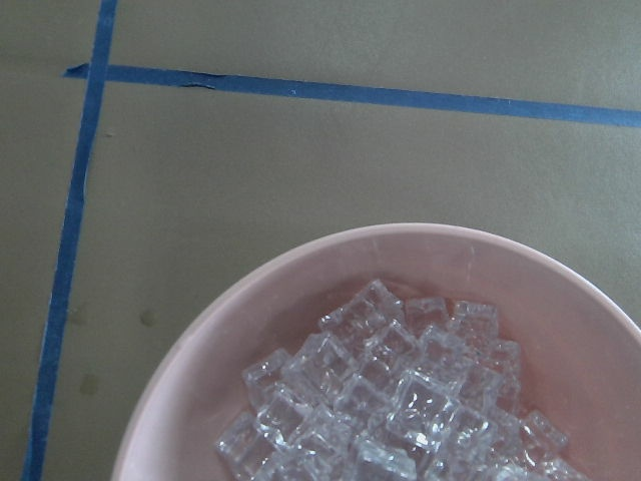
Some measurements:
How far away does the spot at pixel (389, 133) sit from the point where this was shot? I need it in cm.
Estimated at 27.1 cm.
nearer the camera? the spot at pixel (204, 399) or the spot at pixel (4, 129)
That would be the spot at pixel (204, 399).
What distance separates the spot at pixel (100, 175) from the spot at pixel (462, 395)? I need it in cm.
Roughly 22.1 cm.
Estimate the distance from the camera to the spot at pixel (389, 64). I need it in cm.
The camera is 27.7 cm from the spot at pixel (389, 64).
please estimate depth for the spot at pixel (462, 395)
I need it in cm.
Looks like 20.7 cm.
